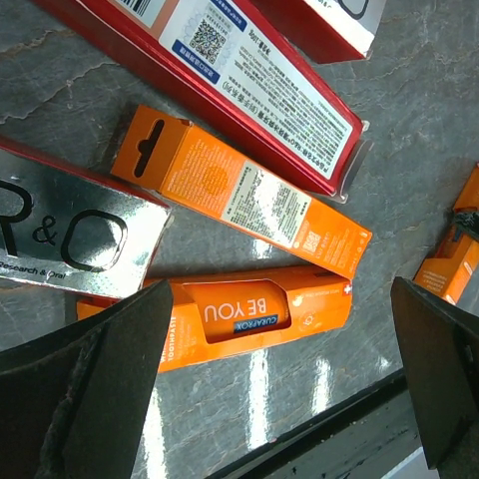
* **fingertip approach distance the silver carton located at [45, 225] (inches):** 0.7
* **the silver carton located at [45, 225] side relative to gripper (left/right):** left
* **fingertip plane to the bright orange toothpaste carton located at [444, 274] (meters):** 0.133
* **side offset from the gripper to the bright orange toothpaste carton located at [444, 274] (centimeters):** right: 15.6
